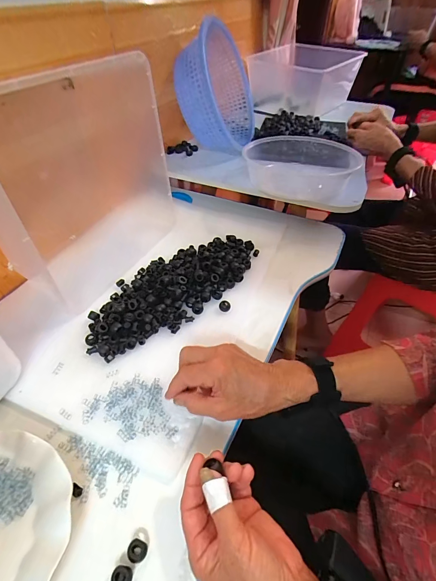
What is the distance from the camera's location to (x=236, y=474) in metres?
0.291

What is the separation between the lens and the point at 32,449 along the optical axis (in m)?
0.333

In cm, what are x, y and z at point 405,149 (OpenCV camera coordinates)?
(42.2, -31.7, 69.9)

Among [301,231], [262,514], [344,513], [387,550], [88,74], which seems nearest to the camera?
[262,514]

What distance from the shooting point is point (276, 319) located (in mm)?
490

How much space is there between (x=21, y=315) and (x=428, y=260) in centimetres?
84.0

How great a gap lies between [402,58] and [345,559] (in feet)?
7.799

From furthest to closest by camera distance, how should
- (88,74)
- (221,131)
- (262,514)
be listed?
(221,131) → (88,74) → (262,514)

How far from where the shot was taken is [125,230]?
62.3 cm

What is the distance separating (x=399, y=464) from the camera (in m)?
0.349

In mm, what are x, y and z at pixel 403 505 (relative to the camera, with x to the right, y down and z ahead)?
(185, 215, 310)

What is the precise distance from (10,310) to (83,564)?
34.6 cm

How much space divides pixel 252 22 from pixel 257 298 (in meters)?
1.093

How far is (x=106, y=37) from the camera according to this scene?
52.3 cm

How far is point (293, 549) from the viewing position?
0.271 metres

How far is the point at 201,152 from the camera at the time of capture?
32.91 inches

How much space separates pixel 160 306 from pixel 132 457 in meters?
0.204

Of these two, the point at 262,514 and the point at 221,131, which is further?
the point at 221,131

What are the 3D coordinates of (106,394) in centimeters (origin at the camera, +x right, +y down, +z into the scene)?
(-14.0, 13.0, 38.9)

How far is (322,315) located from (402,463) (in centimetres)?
75.0

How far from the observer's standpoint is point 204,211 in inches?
27.52

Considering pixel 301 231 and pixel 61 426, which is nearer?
pixel 61 426

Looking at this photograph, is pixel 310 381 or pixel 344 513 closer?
pixel 310 381
